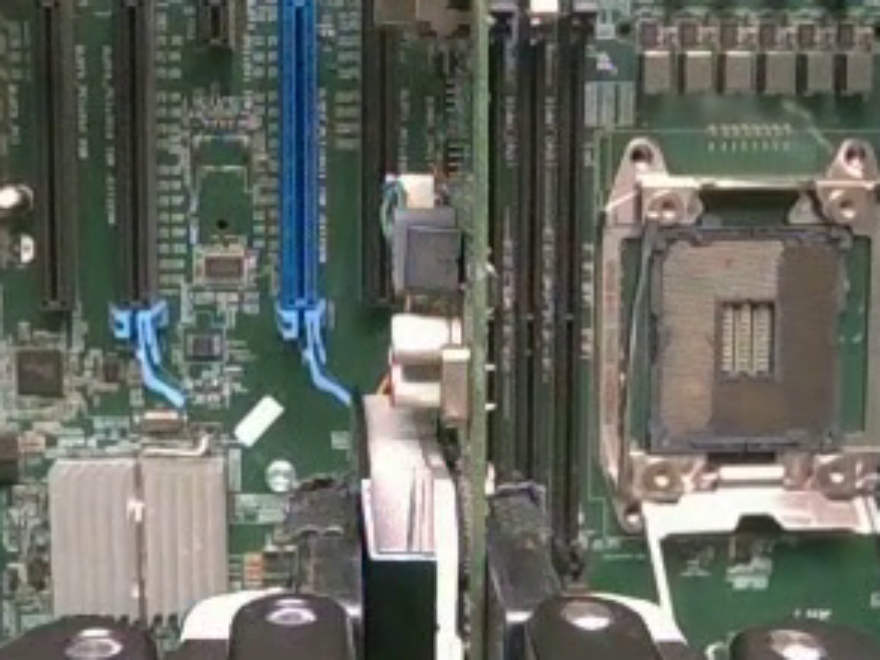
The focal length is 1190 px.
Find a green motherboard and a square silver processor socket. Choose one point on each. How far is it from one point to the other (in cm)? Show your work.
Green motherboard: pixel (203, 200), depth ≈ 30.1 cm
Square silver processor socket: pixel (742, 330), depth ≈ 30.8 cm
Offset in the image plane ≈ 14.3 cm
Depth offset = 30.8 - 30.1 = 0.7 cm
Straight-line distance = √(offset in the image plane² + depth offset²) = √(14.3² + 0.7²) = 14.3 cm
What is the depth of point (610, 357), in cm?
30.6
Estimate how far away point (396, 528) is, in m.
0.140
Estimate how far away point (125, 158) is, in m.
0.295
